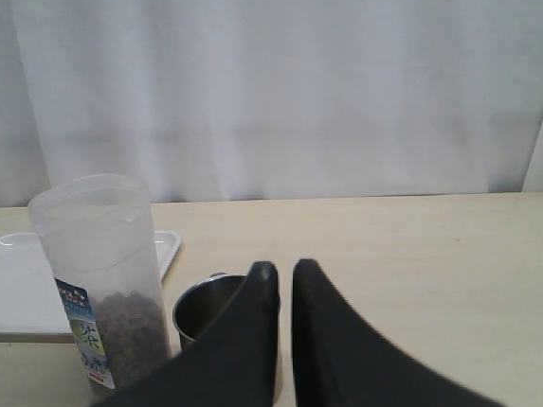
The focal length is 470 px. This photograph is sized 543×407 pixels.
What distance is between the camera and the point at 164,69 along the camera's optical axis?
649 mm

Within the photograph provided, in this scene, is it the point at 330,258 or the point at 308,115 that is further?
the point at 308,115

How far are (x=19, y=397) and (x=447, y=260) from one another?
1.486 feet

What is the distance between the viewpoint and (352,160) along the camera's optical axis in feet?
2.287

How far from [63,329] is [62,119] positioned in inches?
13.95

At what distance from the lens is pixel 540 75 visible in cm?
62.0

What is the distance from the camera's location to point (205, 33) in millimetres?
621

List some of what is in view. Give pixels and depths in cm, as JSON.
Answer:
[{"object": "container", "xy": [99, 254], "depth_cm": 32.3}, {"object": "white curtain", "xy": [270, 83], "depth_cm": 64.8}]

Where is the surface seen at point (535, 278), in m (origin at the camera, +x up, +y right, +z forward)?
(-0.080, 0.283, 0.509)

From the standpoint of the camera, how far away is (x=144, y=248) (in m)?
0.352

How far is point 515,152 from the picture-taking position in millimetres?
677

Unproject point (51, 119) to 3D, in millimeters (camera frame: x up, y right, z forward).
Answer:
(126, -328, 698)

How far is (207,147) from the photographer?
703 millimetres

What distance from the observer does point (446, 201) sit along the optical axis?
69.4 centimetres

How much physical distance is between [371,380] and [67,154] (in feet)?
2.442

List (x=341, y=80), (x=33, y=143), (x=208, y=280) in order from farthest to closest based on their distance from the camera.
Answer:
(x=33, y=143)
(x=341, y=80)
(x=208, y=280)

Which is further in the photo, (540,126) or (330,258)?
(540,126)

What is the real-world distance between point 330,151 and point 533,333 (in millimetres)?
357
